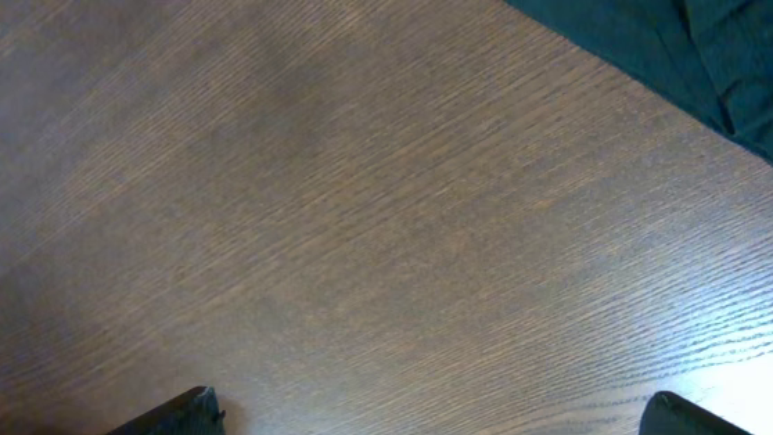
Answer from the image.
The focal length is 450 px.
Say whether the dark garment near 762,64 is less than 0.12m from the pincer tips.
no

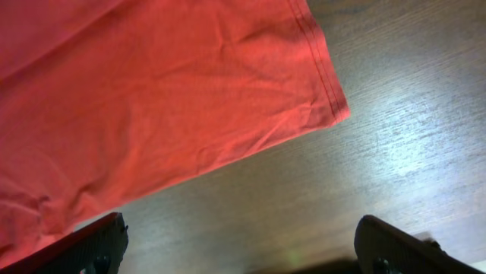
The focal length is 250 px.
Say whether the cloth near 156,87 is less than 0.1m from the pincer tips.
no

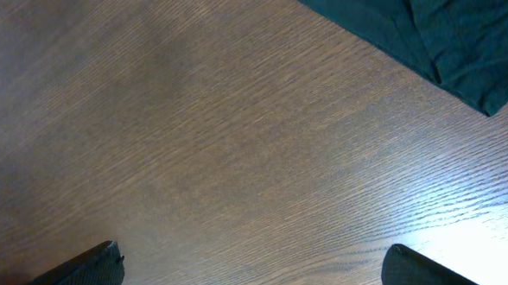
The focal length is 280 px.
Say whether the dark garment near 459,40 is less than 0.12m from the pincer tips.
no

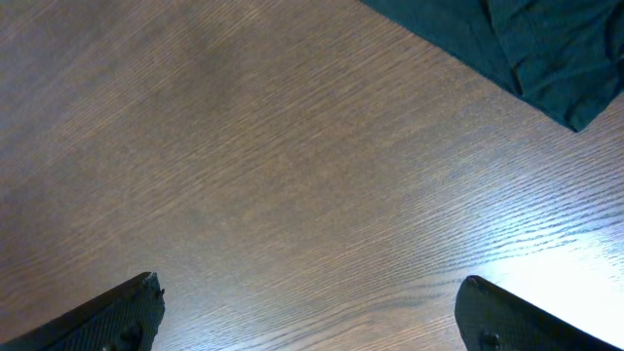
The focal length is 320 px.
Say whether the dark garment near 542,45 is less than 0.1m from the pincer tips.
no

